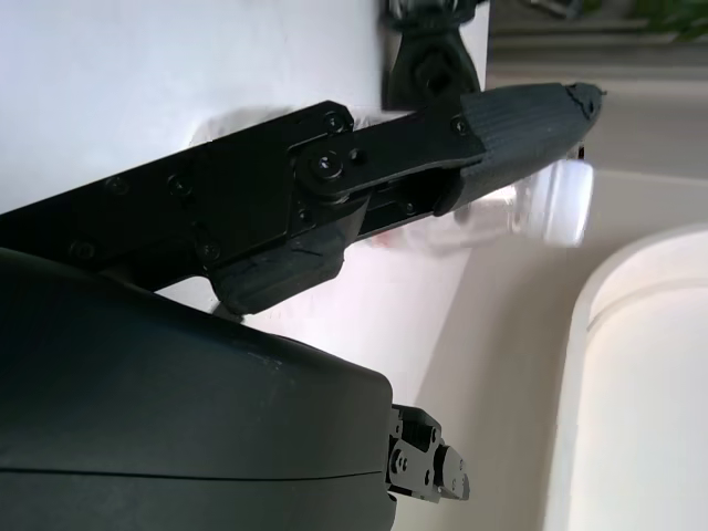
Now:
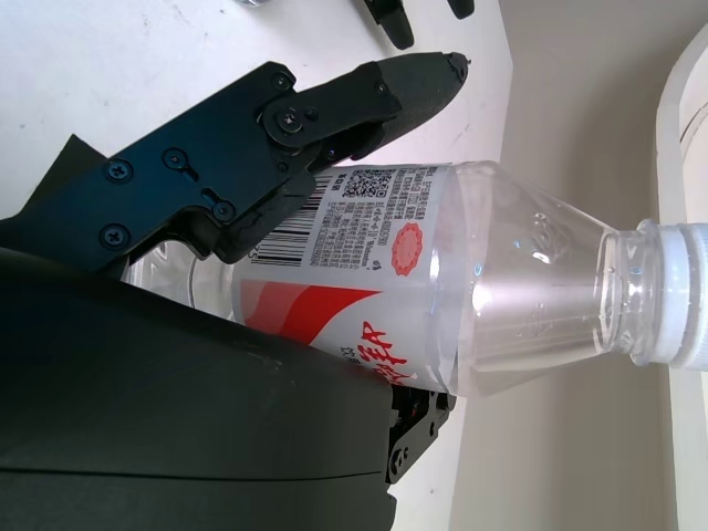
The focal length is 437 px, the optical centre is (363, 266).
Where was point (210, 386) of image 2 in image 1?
on the gripper
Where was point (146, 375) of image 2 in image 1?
on the gripper
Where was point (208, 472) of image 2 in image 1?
on the gripper
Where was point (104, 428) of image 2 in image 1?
on the gripper
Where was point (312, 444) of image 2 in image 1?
on the gripper
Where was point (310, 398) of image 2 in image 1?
on the gripper
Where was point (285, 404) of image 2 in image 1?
on the gripper
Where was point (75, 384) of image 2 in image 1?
on the gripper
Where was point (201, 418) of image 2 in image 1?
on the gripper
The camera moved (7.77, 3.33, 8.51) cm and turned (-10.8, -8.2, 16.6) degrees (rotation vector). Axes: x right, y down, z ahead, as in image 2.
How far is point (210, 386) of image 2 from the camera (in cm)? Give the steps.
Match in image 1: it moves with the camera, so can't triangulate
Depth ≈ 6.0 cm
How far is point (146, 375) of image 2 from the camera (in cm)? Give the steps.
Match in image 1: it moves with the camera, so can't triangulate
Depth ≈ 5.4 cm
